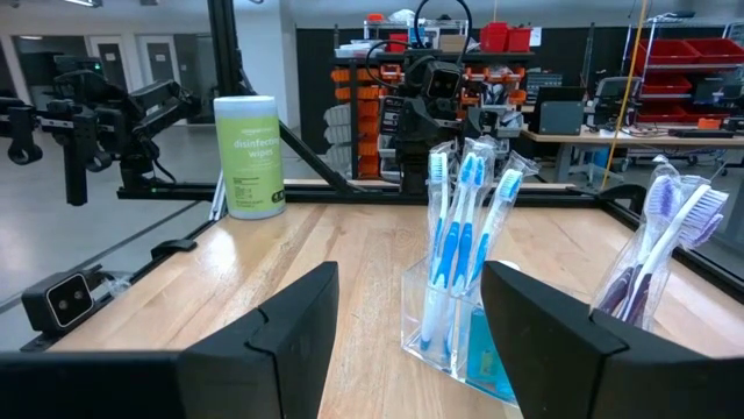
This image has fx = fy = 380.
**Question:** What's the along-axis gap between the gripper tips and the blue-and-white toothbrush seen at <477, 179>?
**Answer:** About 234 mm along the axis.

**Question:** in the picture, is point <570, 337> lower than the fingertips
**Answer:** Yes.

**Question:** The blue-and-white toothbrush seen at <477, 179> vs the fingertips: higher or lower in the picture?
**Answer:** In the picture, the blue-and-white toothbrush seen at <477, 179> appears higher than the fingertips.

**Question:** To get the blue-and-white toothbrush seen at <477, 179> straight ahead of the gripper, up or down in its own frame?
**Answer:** For pointing at the blue-and-white toothbrush seen at <477, 179>, the required vertical shift in the gripper's own frame is down.

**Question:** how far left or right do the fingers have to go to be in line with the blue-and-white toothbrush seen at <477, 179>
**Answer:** Roughly 83 mm to the right for the blue-and-white toothbrush seen at <477, 179>.

